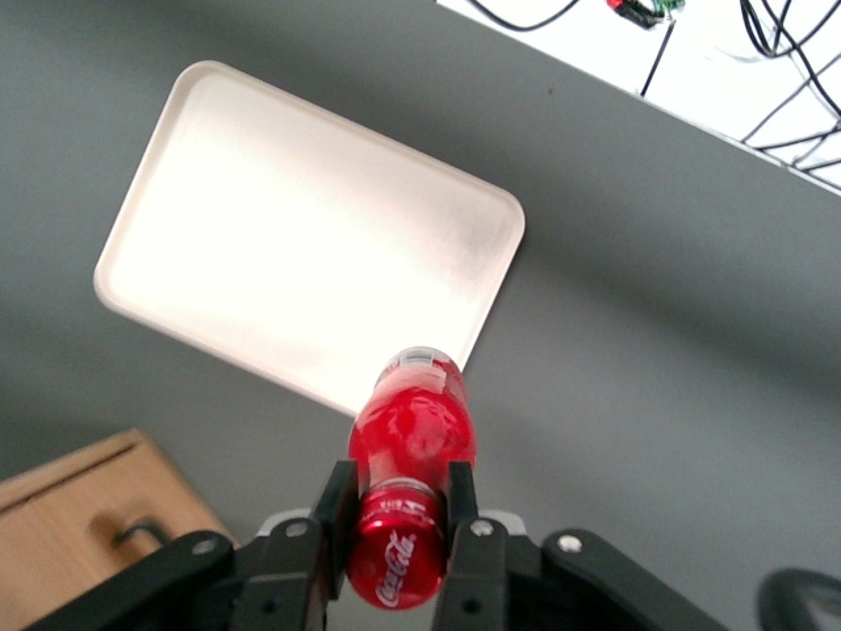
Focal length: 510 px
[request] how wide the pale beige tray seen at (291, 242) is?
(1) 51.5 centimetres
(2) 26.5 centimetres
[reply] 2
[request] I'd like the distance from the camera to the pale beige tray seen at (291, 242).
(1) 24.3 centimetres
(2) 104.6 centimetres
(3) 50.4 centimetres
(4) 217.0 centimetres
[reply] 3
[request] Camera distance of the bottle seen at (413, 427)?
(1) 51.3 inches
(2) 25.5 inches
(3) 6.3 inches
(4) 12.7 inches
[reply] 3
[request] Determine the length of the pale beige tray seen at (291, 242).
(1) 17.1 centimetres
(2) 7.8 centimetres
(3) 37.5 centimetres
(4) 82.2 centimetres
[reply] 3
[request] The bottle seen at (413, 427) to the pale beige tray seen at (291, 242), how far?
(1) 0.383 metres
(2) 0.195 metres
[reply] 1
